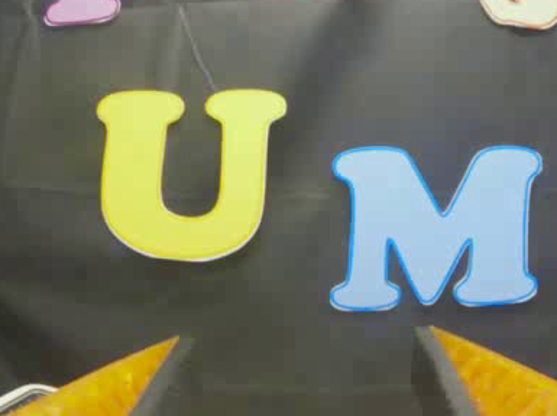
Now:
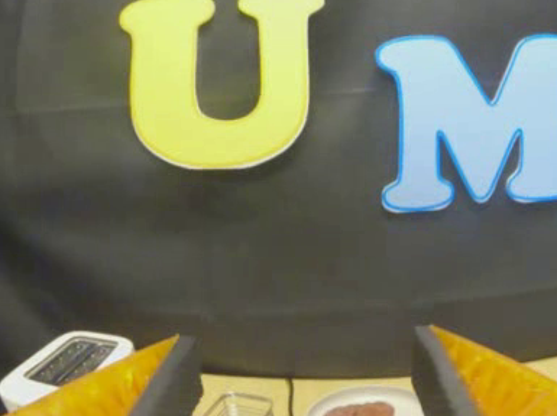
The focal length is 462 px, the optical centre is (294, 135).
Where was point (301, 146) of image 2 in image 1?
[256, 245]
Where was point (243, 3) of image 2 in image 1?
[210, 106]
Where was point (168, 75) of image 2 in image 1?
[137, 169]
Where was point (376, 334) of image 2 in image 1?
[319, 415]
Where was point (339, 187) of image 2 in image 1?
[291, 283]
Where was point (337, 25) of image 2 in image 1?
[299, 131]
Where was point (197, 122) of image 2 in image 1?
[160, 215]
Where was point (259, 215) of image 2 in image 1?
[212, 303]
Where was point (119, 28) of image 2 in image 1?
[96, 117]
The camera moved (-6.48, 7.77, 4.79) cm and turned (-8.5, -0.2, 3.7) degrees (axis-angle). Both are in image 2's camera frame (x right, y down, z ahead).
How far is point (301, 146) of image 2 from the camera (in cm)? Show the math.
Match in image 1: (256, 245)
Lens distortion: too large to triangulate
Estimated depth ≈ 73.9 cm
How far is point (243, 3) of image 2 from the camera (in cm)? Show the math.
Match in image 1: (210, 106)
Lens distortion: too large to triangulate
Estimated depth ≈ 73.4 cm
